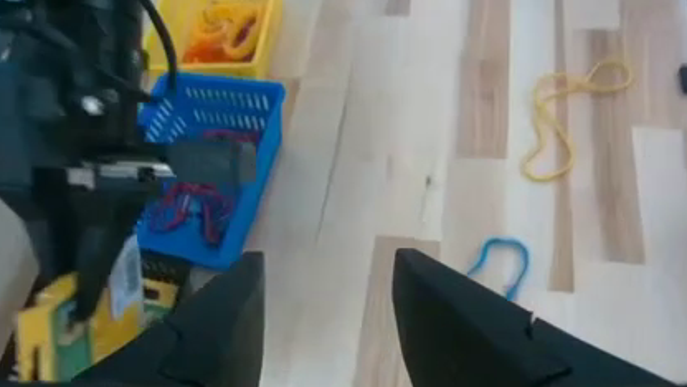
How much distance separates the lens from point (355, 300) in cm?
38.0

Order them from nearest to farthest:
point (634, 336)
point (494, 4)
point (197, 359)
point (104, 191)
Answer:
point (197, 359), point (104, 191), point (634, 336), point (494, 4)

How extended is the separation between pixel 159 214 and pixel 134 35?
20.3 centimetres

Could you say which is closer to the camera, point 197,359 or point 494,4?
point 197,359

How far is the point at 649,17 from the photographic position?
0.474m

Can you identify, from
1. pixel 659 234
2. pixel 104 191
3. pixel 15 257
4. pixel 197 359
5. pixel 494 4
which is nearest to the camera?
pixel 197 359

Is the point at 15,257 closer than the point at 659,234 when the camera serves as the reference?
No

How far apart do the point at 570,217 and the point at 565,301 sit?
0.062 m

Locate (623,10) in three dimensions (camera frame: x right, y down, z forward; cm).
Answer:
(23.9, -15.7, 48.2)

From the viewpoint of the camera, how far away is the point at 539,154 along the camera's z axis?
0.421 metres

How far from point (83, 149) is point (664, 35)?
458 millimetres

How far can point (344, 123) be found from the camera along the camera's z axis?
45.6 centimetres

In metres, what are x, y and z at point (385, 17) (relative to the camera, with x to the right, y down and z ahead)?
(0.039, -0.167, 0.511)

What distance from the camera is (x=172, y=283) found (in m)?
0.375

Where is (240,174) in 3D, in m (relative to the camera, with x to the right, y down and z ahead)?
(-0.049, -0.009, 0.246)

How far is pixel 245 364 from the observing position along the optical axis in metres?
0.079

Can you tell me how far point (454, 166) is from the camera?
0.424 m

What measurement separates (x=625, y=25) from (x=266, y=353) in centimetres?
39.8

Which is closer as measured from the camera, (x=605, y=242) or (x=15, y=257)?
(x=605, y=242)

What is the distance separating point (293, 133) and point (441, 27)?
0.171 metres

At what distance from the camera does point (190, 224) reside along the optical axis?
1.386 ft

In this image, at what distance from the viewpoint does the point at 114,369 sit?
0.058m

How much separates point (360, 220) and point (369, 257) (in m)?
0.030
